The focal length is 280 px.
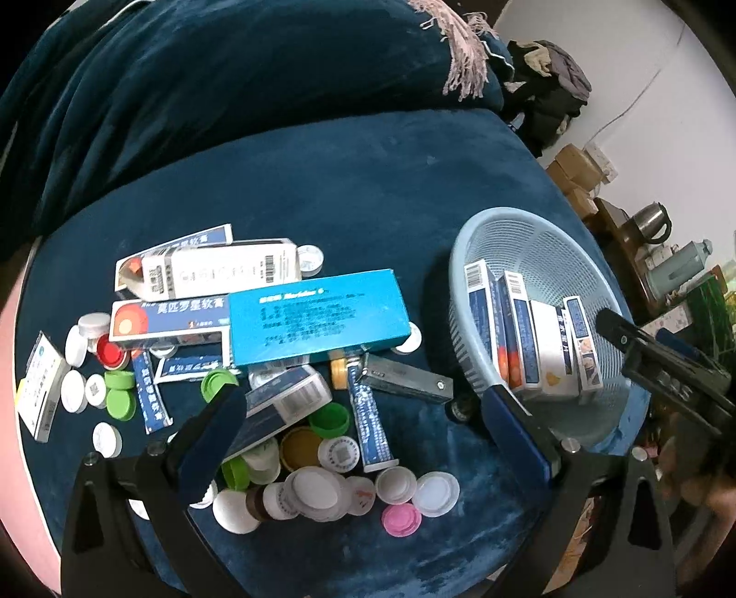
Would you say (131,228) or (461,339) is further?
(131,228)

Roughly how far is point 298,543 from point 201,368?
0.158 meters

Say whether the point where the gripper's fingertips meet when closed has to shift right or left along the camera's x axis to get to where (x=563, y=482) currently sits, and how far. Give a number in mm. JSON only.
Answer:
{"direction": "right", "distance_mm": 51}

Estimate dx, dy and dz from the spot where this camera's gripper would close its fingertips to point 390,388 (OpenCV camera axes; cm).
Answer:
(1.9, 2.8, 8.3)

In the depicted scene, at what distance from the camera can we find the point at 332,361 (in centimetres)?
20.9

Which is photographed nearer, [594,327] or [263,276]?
[263,276]

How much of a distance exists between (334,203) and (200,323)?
205 mm

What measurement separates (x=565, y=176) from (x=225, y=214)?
1.580 meters

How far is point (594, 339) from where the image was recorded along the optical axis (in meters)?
0.268

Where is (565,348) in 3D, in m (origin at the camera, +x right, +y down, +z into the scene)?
(0.215, 0.045, 0.249)

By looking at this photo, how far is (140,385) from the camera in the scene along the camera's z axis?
172 mm

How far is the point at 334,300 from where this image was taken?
0.655 ft

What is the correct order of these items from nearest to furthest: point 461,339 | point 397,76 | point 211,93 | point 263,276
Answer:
point 461,339 → point 263,276 → point 211,93 → point 397,76

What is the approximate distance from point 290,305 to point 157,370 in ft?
0.440

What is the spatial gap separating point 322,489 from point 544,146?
1.870 m

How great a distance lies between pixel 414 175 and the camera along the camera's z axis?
377 millimetres

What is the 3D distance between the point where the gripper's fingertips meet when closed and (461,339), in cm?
9.1

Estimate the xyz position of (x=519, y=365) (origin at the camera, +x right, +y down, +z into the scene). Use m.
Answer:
(0.140, 0.053, 0.228)

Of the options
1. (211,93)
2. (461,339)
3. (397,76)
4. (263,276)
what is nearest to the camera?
(461,339)

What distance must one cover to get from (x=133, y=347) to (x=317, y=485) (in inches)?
7.20

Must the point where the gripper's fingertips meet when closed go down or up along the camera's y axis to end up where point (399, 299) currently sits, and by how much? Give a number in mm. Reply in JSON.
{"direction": "up", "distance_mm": 40}

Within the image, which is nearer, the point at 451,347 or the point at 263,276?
the point at 263,276

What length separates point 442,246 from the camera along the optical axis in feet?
1.055

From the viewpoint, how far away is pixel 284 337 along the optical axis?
181 millimetres

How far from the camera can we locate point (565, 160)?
3.578ft

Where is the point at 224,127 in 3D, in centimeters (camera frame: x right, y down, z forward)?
(-20.0, -25.3, 30.3)

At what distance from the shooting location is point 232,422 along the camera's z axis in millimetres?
90
